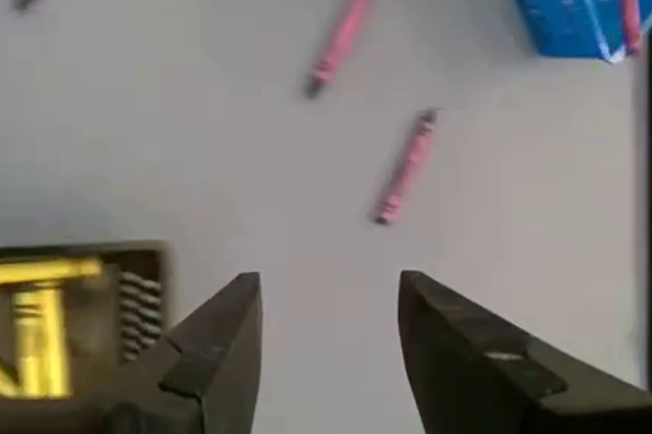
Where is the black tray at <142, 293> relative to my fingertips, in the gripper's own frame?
7.8 centimeters left; 6.3 centimeters down; 11.6 centimeters forward
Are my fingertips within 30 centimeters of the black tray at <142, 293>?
Yes
